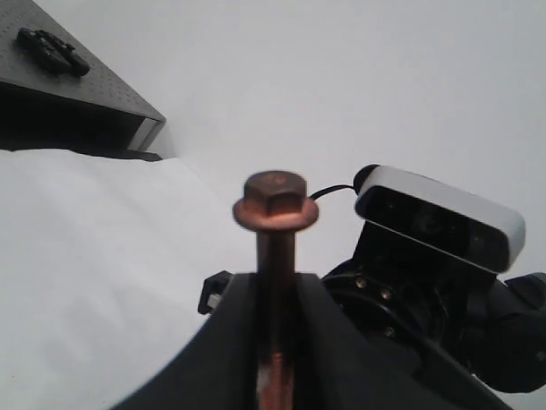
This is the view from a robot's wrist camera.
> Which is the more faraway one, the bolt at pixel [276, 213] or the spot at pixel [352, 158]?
The spot at pixel [352, 158] lies farther out.
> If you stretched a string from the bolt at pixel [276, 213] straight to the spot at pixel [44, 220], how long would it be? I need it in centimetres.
It's about 41.9 cm.
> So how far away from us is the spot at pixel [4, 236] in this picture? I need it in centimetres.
It's roughly 38.9 cm from the lens.
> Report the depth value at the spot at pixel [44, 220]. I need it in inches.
Roughly 17.5 in.
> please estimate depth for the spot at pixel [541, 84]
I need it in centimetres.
Estimated at 64.7 cm.
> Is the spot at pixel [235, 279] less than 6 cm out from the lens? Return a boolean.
False
